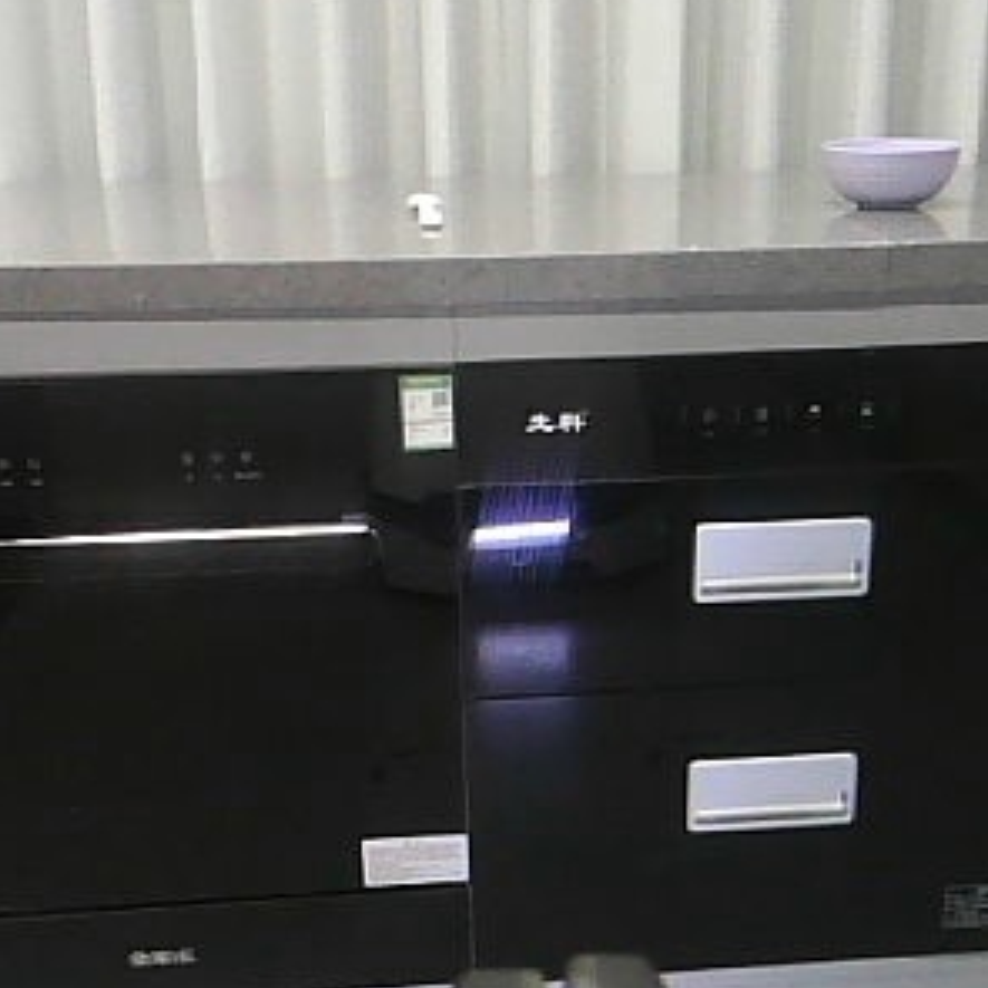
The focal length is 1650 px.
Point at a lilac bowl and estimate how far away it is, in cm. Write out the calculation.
Pixel: (889, 169)
Edge pixels: (828, 174), (952, 174)
Span in the image = 952 - 828 = 124 px
Actual span ≈ 11.5 cm
Depth = focal length × actual span / span in the image = 1650 × 11.5 / 124 = 153.0 cm
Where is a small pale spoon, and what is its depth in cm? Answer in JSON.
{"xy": [427, 205], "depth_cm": 158.6}
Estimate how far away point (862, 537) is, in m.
1.51
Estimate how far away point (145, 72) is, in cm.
192.3
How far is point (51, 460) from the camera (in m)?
1.40
